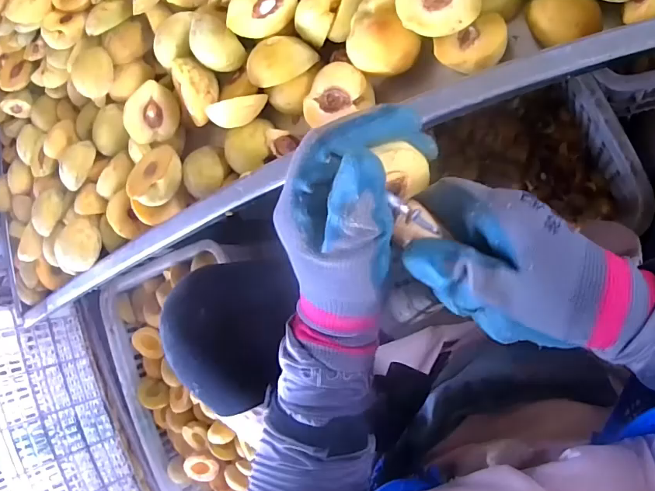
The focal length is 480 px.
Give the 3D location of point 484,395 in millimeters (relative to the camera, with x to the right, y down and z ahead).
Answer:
(121, 119, 348)

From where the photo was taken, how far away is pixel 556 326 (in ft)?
0.68

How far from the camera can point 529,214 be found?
21.3cm

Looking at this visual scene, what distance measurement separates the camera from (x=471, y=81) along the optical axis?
325mm

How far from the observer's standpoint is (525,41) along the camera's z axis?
34.1 cm

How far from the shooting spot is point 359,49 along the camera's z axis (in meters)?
0.36

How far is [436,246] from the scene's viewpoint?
23.6cm

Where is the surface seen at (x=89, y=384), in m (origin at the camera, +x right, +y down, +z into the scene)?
(-0.500, 0.265, 0.861)

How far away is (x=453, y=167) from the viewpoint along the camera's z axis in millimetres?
696

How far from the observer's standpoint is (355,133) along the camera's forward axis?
0.24 metres

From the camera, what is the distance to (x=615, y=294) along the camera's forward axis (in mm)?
197
